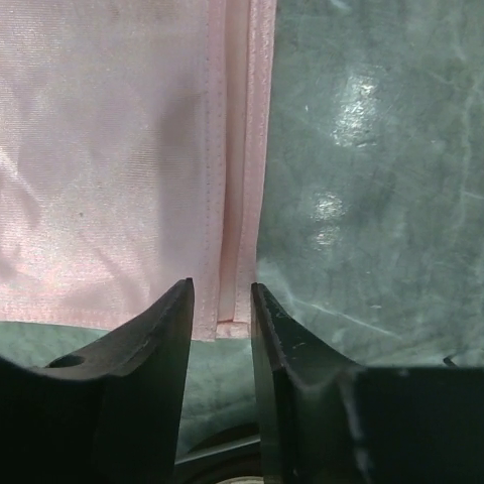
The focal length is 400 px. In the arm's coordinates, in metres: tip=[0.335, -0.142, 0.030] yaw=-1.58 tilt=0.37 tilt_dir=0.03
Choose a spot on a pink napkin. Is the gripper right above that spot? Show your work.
Pink napkin: pixel (92, 130)
Going straight down, the gripper lands at: (224, 263)
Error right in the image ~ -0.046 m
Error up in the image ~ 0.056 m
Image right, in the arm's axes = (cos(yaw), sin(yaw)) = (cos(-1.58), sin(-1.58)) = (-0.009, -1.000)
Image up, in the arm's axes = (-sin(yaw), cos(yaw)) = (1.000, -0.009)
Move = error right * image right + error up * image up = -0.046 * (-0.009, -1.000) + 0.056 * (1.000, -0.009) = (0.056, 0.045) m
New position = tip + move = (0.335, -0.142) + (0.056, 0.045) = (0.391, -0.097) m
Distance to move = sqrt(0.056**2 + 0.045**2) = 0.072 m
Lined up (within 0.02 m)? 0.072 >= 0.02, so no
